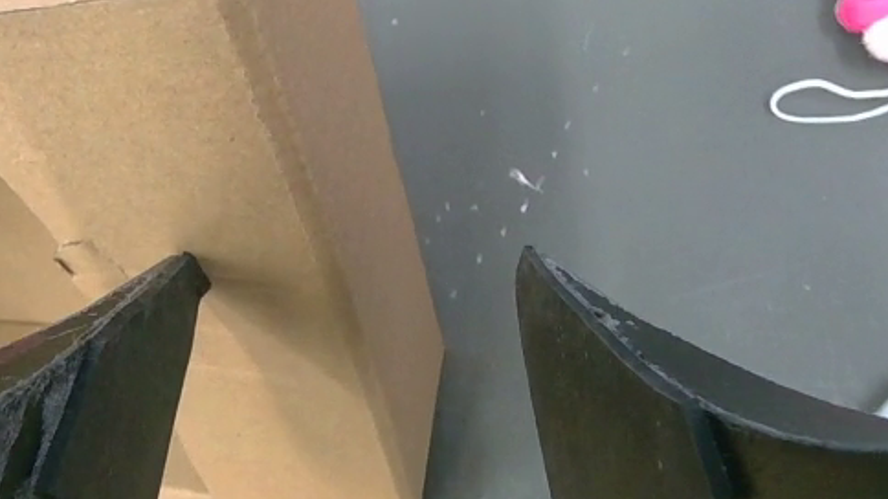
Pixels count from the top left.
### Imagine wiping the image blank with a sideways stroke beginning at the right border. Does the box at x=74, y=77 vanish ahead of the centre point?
no

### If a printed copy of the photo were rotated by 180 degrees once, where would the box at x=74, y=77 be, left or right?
right

